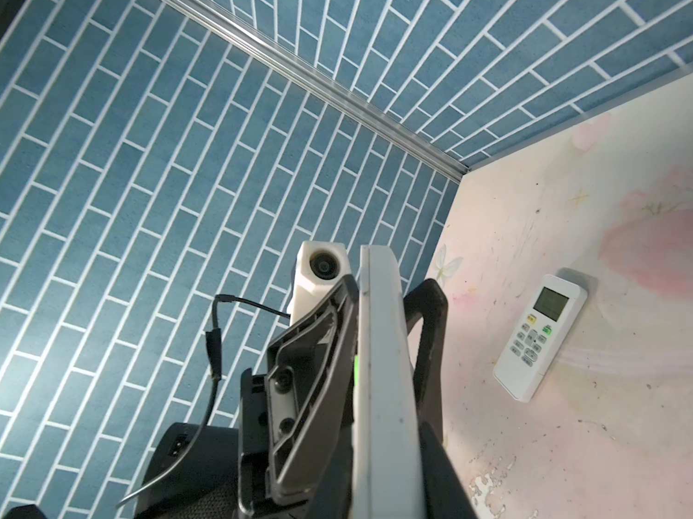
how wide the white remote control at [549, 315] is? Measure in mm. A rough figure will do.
52 millimetres
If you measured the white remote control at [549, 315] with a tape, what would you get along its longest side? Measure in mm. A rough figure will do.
131 millimetres
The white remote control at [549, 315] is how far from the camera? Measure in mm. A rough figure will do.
340 millimetres
